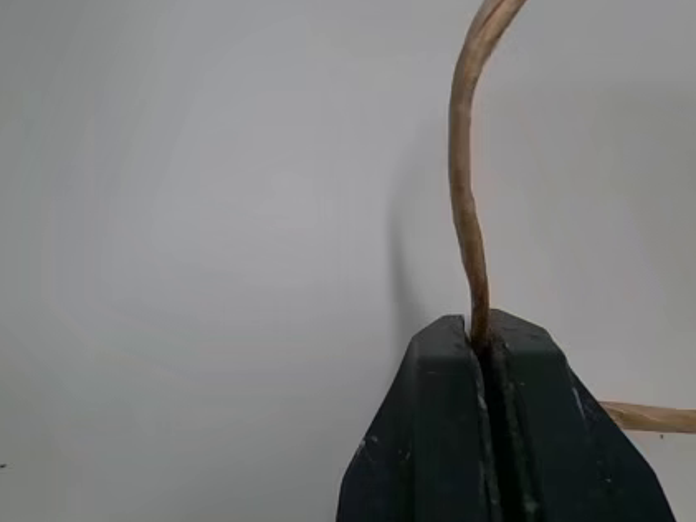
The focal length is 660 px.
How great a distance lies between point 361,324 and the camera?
109 millimetres

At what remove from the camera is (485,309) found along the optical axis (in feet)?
0.31

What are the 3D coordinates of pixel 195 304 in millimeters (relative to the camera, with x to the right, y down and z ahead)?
(-24, 7, 107)

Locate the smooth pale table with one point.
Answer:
(133,210)

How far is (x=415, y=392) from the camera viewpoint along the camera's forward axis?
0.234 ft

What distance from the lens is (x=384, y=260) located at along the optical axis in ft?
0.37

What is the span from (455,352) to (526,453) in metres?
0.02

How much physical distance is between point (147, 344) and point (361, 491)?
0.171ft

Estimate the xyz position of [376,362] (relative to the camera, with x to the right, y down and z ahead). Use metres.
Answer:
(0.005, 0.017, 0.107)

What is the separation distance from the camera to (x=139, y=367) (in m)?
0.10

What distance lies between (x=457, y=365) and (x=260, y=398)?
40mm

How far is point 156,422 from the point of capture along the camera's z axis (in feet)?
0.33

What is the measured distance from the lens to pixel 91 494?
0.315ft

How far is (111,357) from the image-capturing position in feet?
0.34
